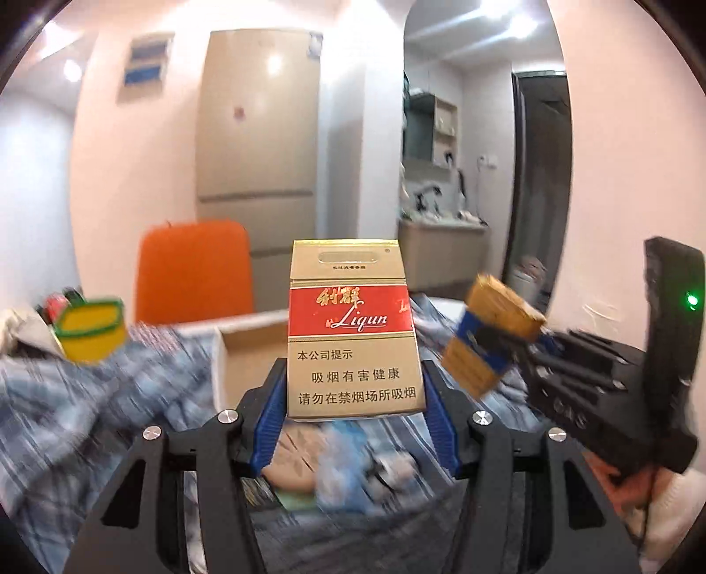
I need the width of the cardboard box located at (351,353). 5.5 cm
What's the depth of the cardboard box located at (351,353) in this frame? 11.2 cm
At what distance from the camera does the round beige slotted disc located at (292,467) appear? 20.4 cm
